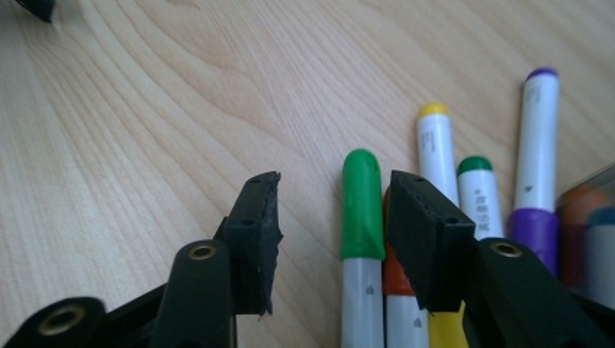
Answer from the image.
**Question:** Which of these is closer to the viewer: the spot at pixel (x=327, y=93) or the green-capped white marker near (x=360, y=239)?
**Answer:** Checking the spot at pixel (x=327, y=93) against the green-capped white marker near (x=360, y=239), the one with less depth is the green-capped white marker near (x=360, y=239).

